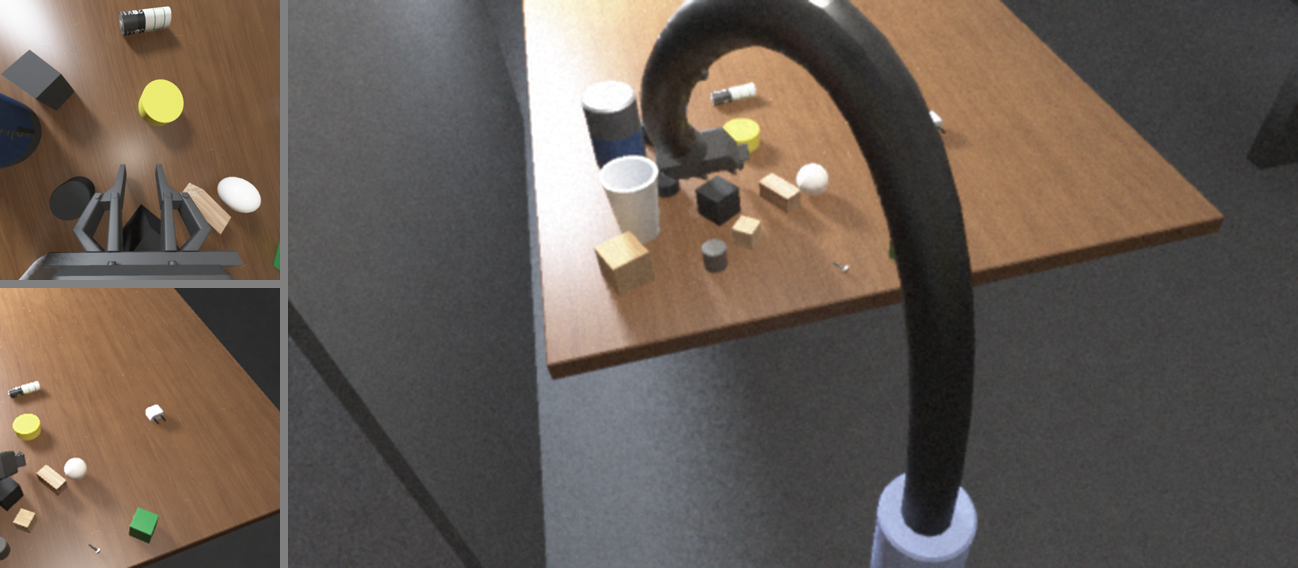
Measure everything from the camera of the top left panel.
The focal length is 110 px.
Looking at this photo, what's the depth of the cube at (39, 80)? -> 9.6 cm.
State the distance between the gripper fingertips and the battery. -> 19.1 cm.
The cube at (39, 80) sits on which side of the fingers, left or right? -> Left.
